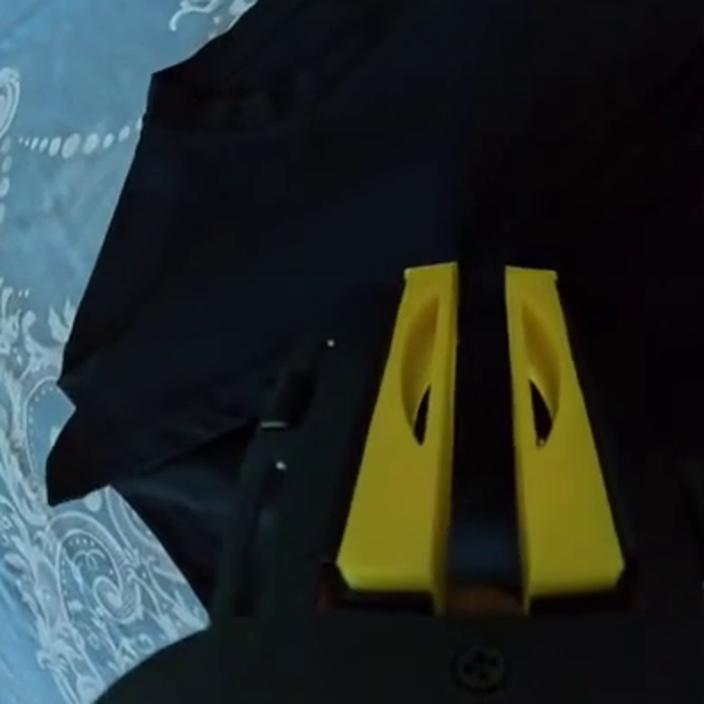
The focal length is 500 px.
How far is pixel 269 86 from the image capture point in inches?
13.31

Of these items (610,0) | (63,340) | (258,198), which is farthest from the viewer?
(63,340)

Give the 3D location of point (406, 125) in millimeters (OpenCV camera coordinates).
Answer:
(29, -140, 289)

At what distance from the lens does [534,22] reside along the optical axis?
25.0 cm

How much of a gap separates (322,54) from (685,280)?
0.286 m

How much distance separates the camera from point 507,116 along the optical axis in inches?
10.25

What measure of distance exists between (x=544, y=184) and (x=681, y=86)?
0.103 meters

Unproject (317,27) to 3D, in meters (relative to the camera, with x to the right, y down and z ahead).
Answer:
(-0.037, -0.235, 0.325)

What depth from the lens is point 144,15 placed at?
16.87 inches

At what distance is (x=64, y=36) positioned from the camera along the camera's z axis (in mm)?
482

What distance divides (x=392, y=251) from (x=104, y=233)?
28.2 centimetres

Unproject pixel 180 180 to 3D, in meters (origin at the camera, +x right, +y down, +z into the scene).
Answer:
(-0.136, -0.125, 0.364)

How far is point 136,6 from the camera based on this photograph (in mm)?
436

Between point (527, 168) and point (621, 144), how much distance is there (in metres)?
0.057

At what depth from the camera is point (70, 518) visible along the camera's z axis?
0.427 meters

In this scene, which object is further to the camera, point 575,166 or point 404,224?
point 404,224

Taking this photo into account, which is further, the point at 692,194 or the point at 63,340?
the point at 63,340

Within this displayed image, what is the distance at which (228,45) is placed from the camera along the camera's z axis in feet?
1.192

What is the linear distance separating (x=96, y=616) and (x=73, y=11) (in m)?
0.644

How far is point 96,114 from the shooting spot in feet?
1.442

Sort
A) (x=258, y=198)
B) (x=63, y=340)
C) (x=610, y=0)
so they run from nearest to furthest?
(x=610, y=0)
(x=258, y=198)
(x=63, y=340)

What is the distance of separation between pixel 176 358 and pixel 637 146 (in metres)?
0.331

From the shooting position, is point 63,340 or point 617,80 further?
point 63,340
